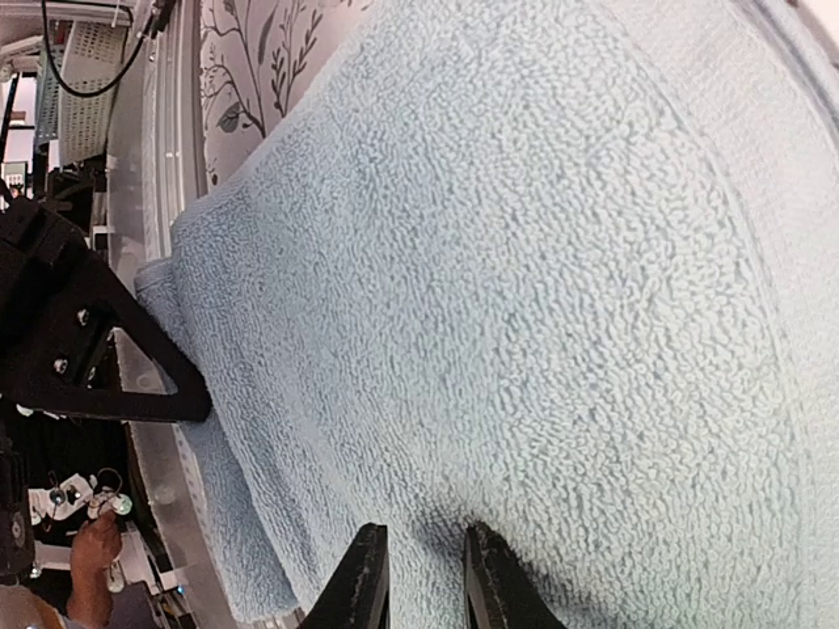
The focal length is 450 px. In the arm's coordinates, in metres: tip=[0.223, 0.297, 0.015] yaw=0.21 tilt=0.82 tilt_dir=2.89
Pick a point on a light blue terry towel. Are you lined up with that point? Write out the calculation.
Light blue terry towel: pixel (514, 287)
Going straight down, the gripper lands at: (451, 525)
Gap right in the image ≈ 0.014 m
Gap up in the image ≈ 0.057 m
Image right, in the arm's axes = (cos(yaw), sin(yaw)) = (cos(0.21), sin(0.21)) = (0.978, 0.208)
Image up, in the arm's axes = (-sin(yaw), cos(yaw)) = (-0.208, 0.978)
Move = gap right × image right + gap up × image up = 0.014 × (0.978, 0.208) + 0.057 × (-0.208, 0.978) = (0.002, 0.059) m
New position = tip + move = (0.223, 0.297) + (0.002, 0.059) = (0.225, 0.356) m
Length of the move = √(0.002² + 0.059²) = 0.059 m
Lined up (within 0.02 m)? 0.059 ≥ 0.02, so no
